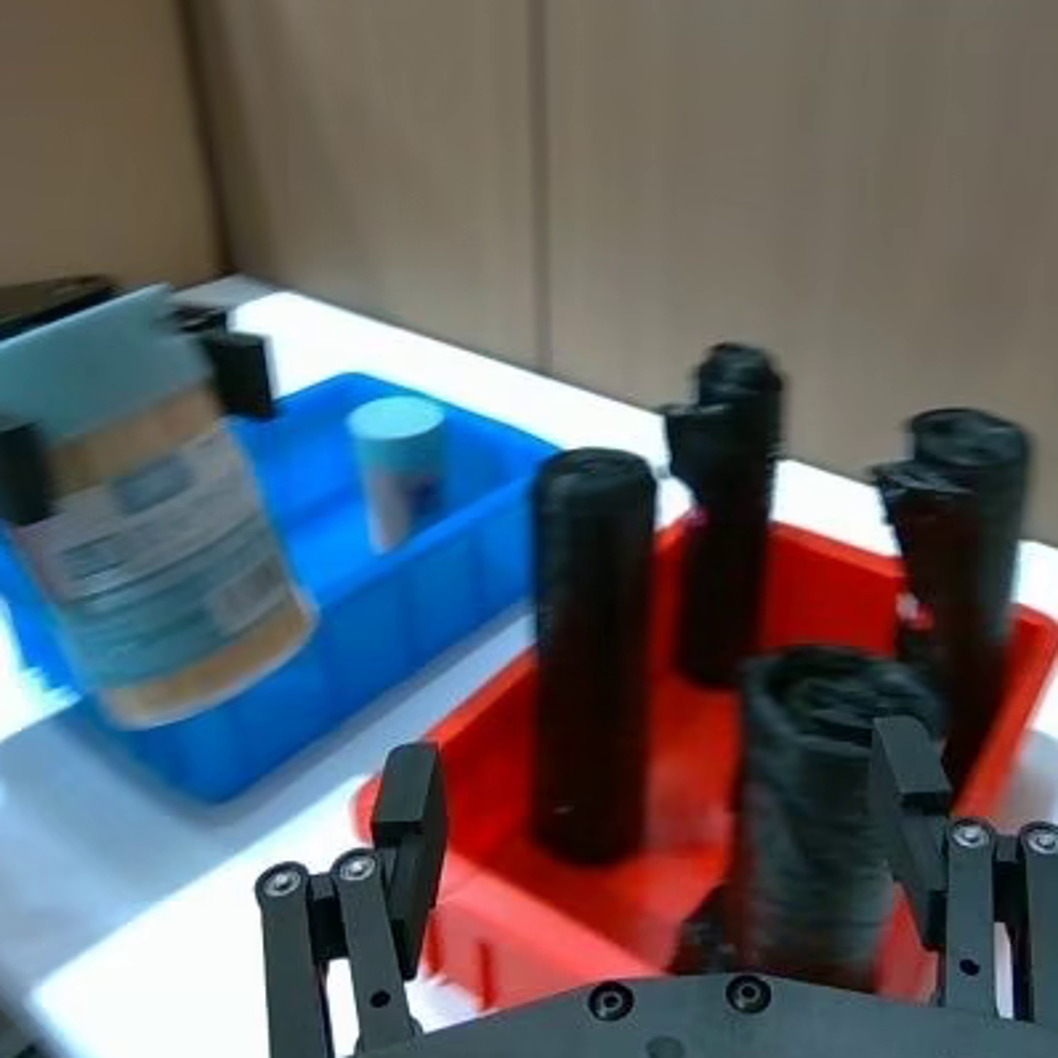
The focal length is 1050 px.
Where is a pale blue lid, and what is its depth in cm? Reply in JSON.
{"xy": [91, 368], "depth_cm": 19.1}
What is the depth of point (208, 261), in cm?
96.0
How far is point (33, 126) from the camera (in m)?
0.798
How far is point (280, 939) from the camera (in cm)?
12.7
